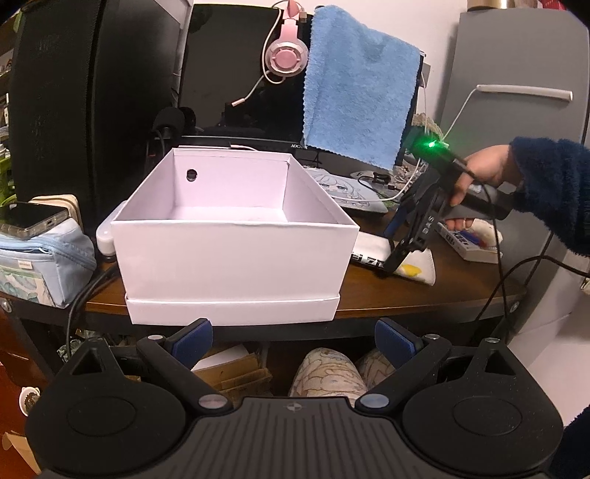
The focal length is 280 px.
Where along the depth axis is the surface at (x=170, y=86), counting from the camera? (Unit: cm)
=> 47.9 cm
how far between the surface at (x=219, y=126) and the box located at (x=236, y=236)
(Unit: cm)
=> 46.3 cm
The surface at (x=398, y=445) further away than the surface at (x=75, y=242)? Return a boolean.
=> false
